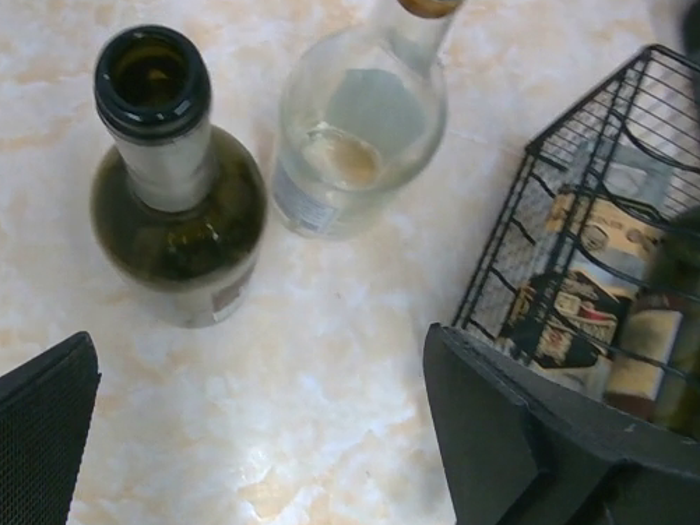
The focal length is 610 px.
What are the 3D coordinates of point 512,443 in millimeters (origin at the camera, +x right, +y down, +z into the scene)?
(26, 30, 104)

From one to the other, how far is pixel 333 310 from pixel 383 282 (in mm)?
43

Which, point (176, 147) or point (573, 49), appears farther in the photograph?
point (573, 49)

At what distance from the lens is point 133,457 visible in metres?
0.39

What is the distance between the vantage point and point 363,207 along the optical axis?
0.36 metres

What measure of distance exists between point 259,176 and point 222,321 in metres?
0.19

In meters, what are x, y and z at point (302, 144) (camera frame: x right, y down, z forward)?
(-0.026, -0.061, 0.314)

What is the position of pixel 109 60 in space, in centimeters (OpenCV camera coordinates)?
(-5.8, -4.9, 13.8)

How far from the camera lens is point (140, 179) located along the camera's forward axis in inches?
6.79

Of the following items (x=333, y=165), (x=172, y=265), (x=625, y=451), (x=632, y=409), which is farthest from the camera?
(x=632, y=409)

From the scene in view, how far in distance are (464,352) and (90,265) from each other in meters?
0.34

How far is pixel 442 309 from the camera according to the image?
0.45m

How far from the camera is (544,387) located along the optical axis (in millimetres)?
109

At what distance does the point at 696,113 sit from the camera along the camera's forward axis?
20.57 inches

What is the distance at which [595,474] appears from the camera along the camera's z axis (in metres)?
0.08

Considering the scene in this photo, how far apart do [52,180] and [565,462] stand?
0.41 meters

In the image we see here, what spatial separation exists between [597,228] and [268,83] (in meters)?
0.25

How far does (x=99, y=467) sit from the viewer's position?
380 millimetres

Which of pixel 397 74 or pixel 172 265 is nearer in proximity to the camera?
pixel 172 265

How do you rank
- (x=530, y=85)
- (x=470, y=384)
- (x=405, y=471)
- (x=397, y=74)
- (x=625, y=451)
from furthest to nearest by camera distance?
(x=530, y=85), (x=405, y=471), (x=397, y=74), (x=470, y=384), (x=625, y=451)

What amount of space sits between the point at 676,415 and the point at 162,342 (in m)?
0.32

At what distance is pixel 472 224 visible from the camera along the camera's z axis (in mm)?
469
